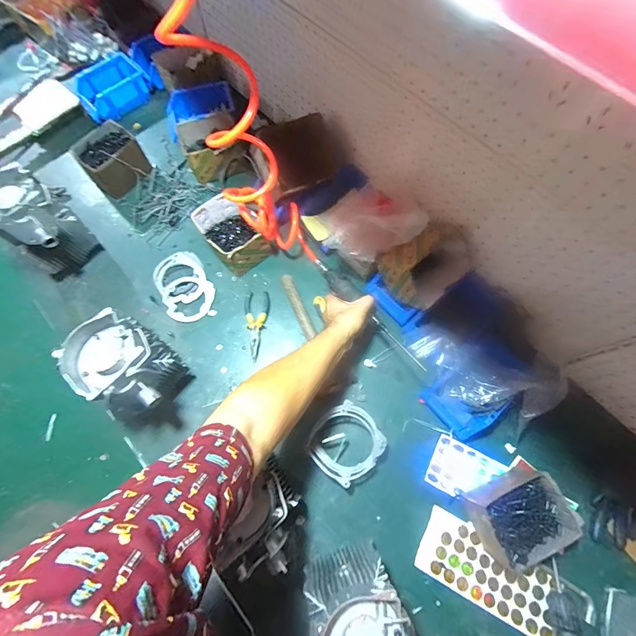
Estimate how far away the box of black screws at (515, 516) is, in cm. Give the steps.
Edges: (498, 475), (546, 560)
Actual span parallel to the image plane ≈ 17.0 cm
Span in the image = √((546 - 498)² + (560 - 475)²) = 98 px
Focal length ≈ 330 px
Distance from the camera = focal length × actual span / span in the image = 330 × 17.0 / 98 = 57.2 cm
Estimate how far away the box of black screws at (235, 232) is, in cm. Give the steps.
Edges: (202, 203), (257, 265)
Actual span parallel to the image plane ≈ 19.2 cm
Span in the image = √((257 - 202)² + (265 - 203)²) = 83 px
Distance from the camera = focal length × actual span / span in the image = 330 × 19.2 / 83 = 76.3 cm
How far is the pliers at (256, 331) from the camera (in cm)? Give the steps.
Edges: (264, 291), (254, 363)
Actual span parallel to the image plane ≈ 15.9 cm
Span in the image = √((264 - 254)² + (363 - 291)²) = 73 px
Distance from the camera = focal length × actual span / span in the image = 330 × 15.9 / 73 = 71.9 cm
